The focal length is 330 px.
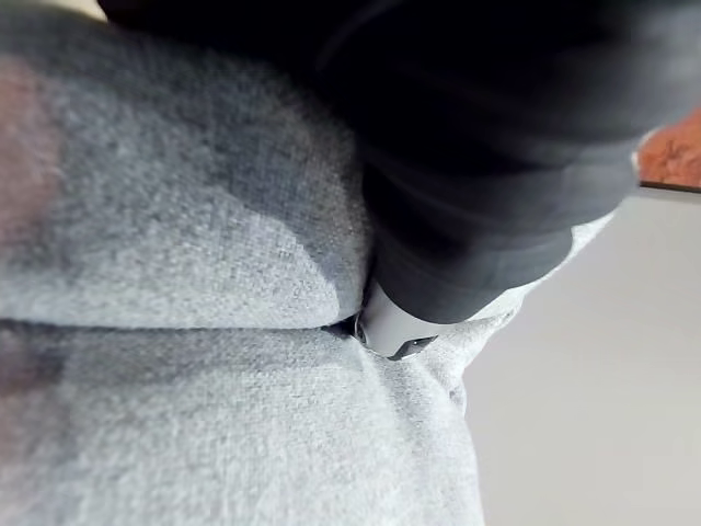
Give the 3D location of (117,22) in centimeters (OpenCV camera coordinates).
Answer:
(-4.4, -4.6, 6.1)

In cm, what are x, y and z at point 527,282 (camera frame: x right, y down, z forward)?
(4.0, 0.2, 7.8)

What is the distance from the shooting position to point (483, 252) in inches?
2.63

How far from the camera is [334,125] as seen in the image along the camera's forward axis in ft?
0.228

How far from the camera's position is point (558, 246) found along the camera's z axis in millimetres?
72

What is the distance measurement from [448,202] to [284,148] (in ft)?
0.115

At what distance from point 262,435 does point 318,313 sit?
0.093ft

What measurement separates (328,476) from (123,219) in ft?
0.217

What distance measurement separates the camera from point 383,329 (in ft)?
0.283

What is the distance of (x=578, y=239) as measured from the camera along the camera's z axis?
0.080m

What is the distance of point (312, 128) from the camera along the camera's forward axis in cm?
6.9

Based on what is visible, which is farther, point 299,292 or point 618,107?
point 299,292

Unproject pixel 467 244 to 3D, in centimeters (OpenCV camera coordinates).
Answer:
(2.2, -0.6, 6.6)

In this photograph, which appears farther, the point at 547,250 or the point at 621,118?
the point at 547,250

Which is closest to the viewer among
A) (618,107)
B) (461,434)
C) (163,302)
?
(618,107)

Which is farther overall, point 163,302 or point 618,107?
point 163,302

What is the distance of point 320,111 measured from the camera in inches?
2.70

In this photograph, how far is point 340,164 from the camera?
7.1 cm

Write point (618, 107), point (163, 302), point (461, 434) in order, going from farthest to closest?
1. point (461, 434)
2. point (163, 302)
3. point (618, 107)

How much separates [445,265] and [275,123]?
0.148 feet

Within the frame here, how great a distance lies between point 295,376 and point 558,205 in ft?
0.201

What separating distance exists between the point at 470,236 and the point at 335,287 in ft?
0.096

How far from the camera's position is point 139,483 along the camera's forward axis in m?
0.063
